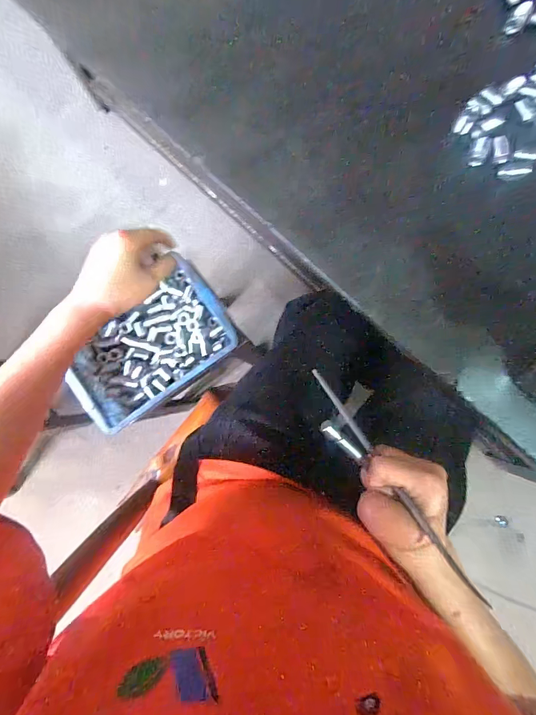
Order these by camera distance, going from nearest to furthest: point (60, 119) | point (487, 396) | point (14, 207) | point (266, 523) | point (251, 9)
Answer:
point (266, 523)
point (487, 396)
point (251, 9)
point (60, 119)
point (14, 207)

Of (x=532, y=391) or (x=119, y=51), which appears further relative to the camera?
(x=119, y=51)

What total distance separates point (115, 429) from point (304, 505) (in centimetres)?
31.6

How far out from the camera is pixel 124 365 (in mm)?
581

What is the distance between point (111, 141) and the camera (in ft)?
3.386

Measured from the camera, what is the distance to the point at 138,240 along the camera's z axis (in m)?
0.358

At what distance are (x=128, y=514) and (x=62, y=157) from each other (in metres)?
1.107

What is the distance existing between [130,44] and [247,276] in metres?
0.659

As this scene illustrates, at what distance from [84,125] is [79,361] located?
85.9 centimetres

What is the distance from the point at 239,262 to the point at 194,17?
592mm

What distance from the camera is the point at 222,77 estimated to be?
0.922 metres

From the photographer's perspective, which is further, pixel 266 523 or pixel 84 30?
pixel 84 30

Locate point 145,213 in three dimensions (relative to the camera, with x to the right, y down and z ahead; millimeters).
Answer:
(-368, -431, 1064)

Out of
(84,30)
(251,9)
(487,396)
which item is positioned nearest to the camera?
(487,396)

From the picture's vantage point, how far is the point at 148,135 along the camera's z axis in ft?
3.313

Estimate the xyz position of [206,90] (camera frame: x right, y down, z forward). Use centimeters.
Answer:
(-16.7, -71.8, 94.4)

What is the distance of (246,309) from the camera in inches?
38.79

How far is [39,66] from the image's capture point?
1.008m

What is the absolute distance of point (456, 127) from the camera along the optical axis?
388 millimetres

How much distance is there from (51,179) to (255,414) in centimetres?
113.5

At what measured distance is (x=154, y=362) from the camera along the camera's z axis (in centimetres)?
58.2

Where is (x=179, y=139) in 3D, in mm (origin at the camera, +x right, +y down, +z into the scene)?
(-255, -625, 1011)

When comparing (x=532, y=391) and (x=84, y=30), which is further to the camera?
(x=84, y=30)
